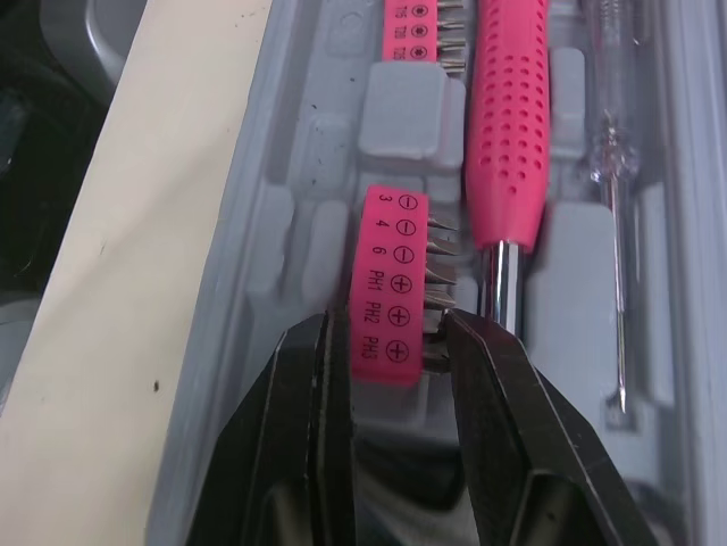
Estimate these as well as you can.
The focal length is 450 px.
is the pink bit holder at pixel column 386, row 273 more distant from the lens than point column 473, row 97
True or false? False
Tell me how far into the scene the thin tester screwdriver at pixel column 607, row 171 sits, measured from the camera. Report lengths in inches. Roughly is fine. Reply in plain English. Looks like 5 inches.
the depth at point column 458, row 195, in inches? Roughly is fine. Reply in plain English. Approximately 5 inches.
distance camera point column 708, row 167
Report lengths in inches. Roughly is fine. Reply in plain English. Point column 708, row 167 sits about 4 inches away.
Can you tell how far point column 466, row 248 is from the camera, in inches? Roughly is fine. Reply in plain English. Roughly 5 inches.
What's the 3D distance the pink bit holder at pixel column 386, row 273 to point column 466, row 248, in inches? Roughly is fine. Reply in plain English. Looks like 1 inch.
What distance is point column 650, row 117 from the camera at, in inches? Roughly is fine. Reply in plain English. Maybe 5 inches.
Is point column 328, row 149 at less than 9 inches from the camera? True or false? True
